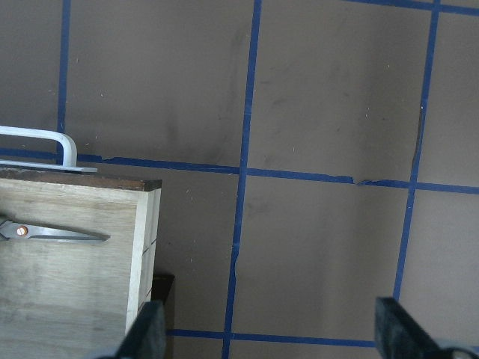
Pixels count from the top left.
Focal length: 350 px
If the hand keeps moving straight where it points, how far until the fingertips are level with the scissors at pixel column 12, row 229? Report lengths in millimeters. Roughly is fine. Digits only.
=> 181
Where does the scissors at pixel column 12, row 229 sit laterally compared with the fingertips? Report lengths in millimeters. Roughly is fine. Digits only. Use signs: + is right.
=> -241
